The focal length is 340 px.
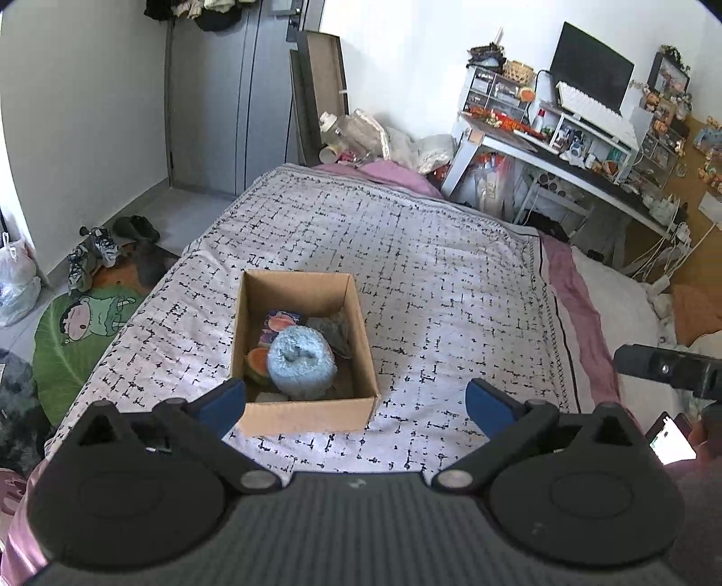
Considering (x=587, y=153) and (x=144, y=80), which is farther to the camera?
(x=144, y=80)

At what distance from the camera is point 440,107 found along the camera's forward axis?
1127 mm

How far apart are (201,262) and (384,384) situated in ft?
1.24

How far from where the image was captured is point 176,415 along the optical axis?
3.27 inches

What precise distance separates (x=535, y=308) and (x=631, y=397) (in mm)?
305

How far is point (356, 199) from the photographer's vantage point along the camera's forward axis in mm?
805

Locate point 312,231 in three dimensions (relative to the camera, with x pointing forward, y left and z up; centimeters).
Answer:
(69.1, 9.3, 14.8)

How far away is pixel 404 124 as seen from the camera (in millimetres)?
1217

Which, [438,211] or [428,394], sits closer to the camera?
[428,394]

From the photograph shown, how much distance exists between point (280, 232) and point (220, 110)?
1096 mm

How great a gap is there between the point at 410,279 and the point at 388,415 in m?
0.28

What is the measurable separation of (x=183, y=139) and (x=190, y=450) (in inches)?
71.90

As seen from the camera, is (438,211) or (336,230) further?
(438,211)

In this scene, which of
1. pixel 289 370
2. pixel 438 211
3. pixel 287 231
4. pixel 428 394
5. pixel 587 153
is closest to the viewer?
pixel 289 370

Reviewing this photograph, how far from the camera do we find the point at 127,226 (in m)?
1.19

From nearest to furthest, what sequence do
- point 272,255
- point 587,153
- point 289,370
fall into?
point 289,370 → point 272,255 → point 587,153

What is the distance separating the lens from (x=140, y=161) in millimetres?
1299

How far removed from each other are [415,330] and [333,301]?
140 mm

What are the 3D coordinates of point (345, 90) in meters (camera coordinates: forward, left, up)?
(1.163, 0.045, 0.850)

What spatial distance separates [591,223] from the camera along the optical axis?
122.4 centimetres

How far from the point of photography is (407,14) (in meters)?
0.90

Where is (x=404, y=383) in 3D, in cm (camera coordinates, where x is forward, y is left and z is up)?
(45.8, -6.7, -11.5)

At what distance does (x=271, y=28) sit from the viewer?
1011 millimetres
